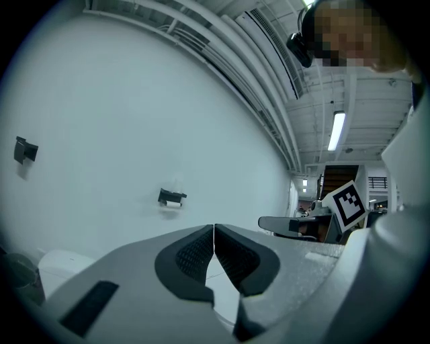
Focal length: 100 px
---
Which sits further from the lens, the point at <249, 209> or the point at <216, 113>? The point at <249, 209> is the farther one.
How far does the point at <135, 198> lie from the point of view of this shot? Roughly 57 centimetres from the viewpoint.
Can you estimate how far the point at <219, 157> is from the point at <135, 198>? About 86 centimetres.
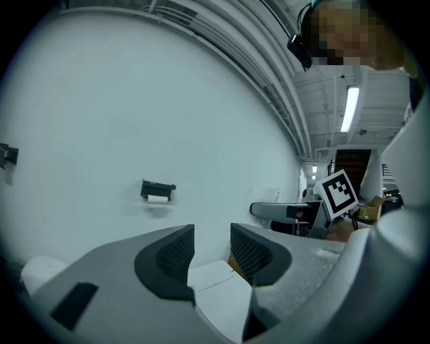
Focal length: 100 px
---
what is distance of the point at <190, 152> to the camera About 70 centimetres from the camera.
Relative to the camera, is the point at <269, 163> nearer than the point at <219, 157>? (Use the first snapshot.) No
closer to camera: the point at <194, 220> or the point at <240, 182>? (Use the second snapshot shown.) The point at <194, 220> is nearer.
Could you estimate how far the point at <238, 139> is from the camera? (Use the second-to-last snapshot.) Around 135 centimetres.
